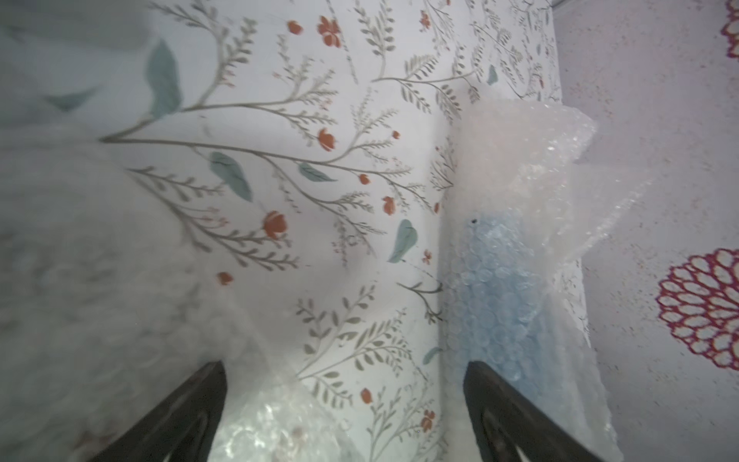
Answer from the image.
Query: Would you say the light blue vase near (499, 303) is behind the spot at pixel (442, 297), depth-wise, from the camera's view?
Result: nope
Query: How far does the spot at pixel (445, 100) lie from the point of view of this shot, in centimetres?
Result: That's 21.8 centimetres.
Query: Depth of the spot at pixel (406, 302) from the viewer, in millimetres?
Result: Close to 168 millimetres.
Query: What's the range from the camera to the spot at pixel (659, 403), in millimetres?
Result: The spot at pixel (659, 403) sits about 434 millimetres away.
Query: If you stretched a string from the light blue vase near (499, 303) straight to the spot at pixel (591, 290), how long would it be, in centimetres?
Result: Looks like 49.0 centimetres.
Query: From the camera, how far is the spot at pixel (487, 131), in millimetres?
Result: The spot at pixel (487, 131) sits about 196 millimetres away.
